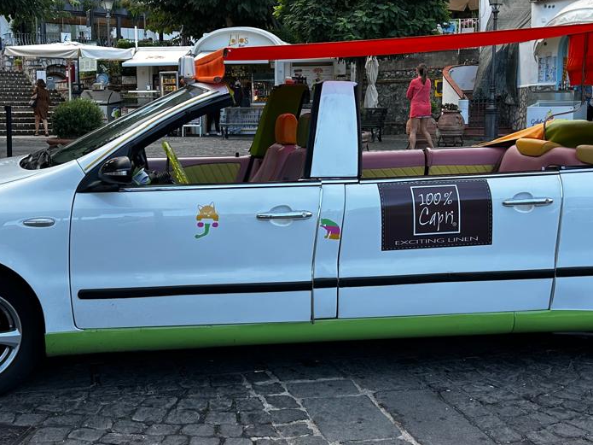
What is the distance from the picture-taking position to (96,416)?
12.7ft

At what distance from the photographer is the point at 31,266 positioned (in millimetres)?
3920

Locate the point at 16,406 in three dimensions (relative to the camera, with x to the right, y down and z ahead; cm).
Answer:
(-134, 88, 394)

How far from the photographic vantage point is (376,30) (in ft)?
79.4

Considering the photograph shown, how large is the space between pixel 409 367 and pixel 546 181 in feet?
4.11

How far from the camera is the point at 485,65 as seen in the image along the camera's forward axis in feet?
76.2

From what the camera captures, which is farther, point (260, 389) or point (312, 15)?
point (312, 15)

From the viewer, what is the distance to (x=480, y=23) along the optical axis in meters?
27.7

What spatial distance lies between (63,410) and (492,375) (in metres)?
2.24

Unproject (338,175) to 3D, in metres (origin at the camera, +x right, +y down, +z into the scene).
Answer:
(0.22, -0.24, 4.31)

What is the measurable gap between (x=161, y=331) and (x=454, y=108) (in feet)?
48.3

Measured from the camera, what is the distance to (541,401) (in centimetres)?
416

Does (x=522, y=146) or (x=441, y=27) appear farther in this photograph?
(x=441, y=27)

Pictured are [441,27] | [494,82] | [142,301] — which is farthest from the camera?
[441,27]

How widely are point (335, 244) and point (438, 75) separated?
2154cm

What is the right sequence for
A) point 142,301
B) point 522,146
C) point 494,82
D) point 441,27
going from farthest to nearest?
point 441,27, point 494,82, point 522,146, point 142,301

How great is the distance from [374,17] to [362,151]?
20.3 meters

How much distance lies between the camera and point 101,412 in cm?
391

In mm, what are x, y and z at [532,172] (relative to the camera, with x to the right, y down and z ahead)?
(1277, -274, 4530)

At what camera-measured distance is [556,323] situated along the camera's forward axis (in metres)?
4.50

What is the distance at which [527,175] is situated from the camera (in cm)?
451

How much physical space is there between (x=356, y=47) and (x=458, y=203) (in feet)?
3.20
